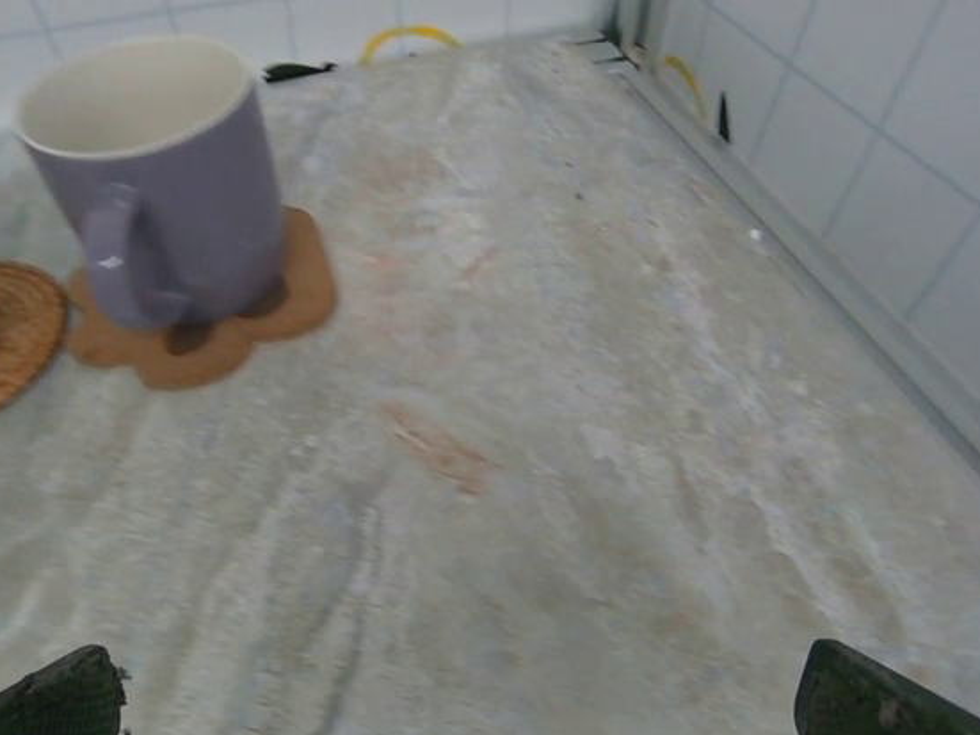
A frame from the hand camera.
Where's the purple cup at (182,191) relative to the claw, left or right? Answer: Left, that's it.
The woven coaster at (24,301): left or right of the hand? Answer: That's left.
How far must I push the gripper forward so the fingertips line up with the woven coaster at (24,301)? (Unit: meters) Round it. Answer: Roughly 0.24 m.
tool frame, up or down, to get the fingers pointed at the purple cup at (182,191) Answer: Move up.
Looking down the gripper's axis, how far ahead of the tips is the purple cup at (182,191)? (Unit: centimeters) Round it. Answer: I'd say 19 cm.
